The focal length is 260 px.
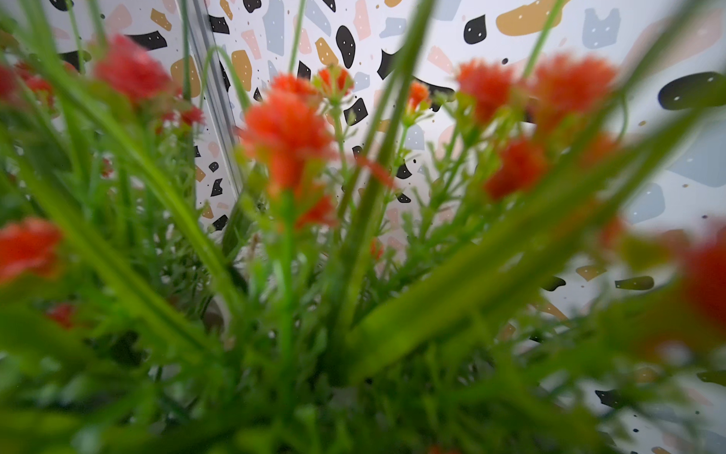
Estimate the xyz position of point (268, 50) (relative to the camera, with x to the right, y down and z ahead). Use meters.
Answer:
(-0.147, -0.254, 0.393)

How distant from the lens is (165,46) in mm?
402

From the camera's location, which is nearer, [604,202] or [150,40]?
[604,202]

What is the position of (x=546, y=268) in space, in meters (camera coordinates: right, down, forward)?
(0.031, 0.007, 0.044)

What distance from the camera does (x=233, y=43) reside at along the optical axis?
0.423 meters

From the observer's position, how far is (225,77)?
0.478 metres

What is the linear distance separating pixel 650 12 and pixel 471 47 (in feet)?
0.414

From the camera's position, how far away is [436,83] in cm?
29.7

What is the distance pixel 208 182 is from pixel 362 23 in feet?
1.455

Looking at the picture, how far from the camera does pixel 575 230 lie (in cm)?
4.4

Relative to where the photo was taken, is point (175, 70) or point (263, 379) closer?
point (263, 379)

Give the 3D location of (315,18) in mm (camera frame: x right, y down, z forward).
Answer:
(-61, -251, 329)

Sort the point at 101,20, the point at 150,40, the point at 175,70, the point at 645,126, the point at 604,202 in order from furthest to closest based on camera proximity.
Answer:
1. the point at 175,70
2. the point at 150,40
3. the point at 101,20
4. the point at 645,126
5. the point at 604,202

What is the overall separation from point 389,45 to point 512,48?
130 millimetres

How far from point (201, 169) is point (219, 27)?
9.77 inches

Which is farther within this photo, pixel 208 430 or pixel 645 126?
pixel 645 126

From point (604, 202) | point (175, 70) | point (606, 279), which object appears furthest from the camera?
point (175, 70)

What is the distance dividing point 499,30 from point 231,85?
18.13 inches

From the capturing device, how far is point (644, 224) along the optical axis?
0.867 ft

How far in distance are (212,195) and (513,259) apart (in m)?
0.648

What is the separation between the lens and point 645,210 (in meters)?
0.258

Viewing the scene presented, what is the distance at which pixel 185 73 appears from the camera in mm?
439

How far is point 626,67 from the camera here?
214mm
